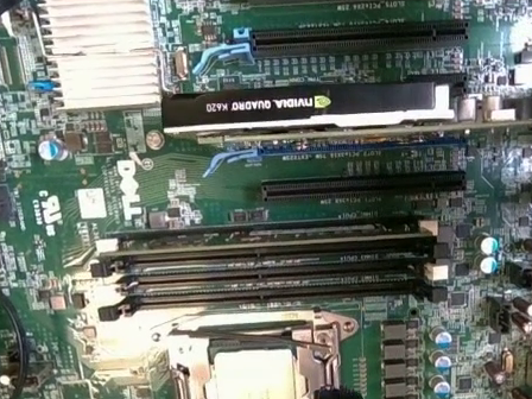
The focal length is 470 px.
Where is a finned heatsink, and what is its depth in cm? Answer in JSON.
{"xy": [95, 32], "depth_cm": 18.7}
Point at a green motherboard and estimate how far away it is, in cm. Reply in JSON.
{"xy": [32, 217], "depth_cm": 21.6}
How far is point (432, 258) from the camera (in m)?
0.214
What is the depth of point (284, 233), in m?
0.199
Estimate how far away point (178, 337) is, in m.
0.227
